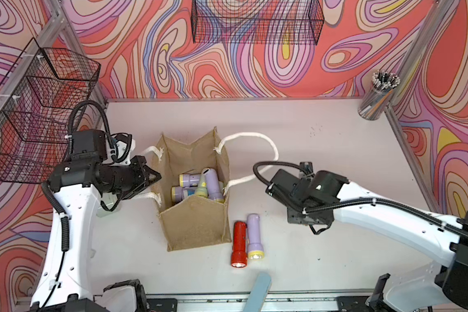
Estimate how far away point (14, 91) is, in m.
0.721
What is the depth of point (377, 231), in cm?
50.5
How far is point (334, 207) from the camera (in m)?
0.521
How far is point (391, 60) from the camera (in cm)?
112.8
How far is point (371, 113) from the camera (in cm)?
113.8
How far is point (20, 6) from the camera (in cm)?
80.0
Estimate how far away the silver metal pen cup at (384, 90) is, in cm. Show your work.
Real size ≈ 13.8 cm
Endpoints: (380, 109), (387, 71)
Size in the image = sqrt((387 - 380)^2 + (109 - 71)^2) = 39 px
Focal length ≈ 300 px
Distance from the camera = focal length * real size / size in the image = 300 * 13.8 / 39 = 106.2 cm
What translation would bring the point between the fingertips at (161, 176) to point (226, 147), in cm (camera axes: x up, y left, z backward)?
7.1, -16.1, -3.7
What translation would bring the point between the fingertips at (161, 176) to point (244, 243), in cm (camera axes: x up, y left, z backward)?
-20.2, -21.1, -8.8
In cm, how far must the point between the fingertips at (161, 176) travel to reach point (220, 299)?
35.9
